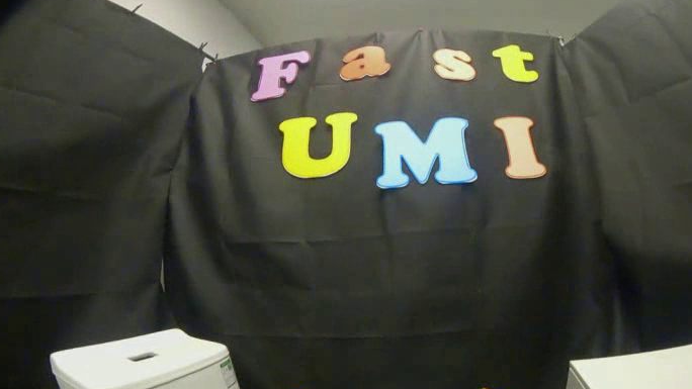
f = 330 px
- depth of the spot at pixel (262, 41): 2585 millimetres
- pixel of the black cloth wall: (397, 284)
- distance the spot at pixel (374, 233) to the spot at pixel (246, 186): 557 millimetres
